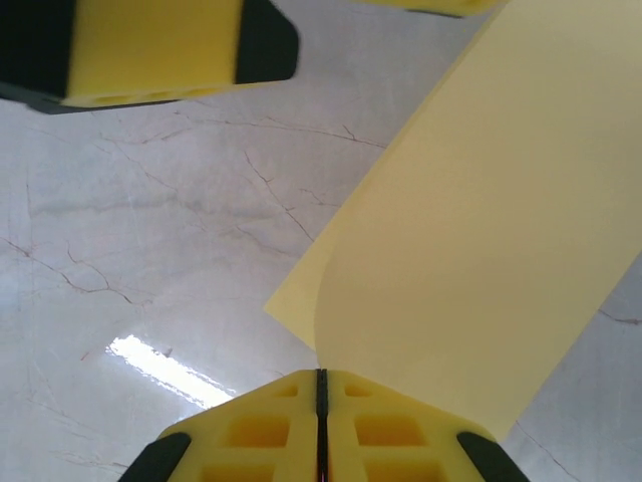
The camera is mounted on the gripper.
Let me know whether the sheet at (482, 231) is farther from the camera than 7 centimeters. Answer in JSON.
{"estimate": true}
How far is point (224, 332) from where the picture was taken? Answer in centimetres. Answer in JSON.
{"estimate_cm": 16.0}
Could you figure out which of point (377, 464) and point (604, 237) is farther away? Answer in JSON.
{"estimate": "point (604, 237)"}
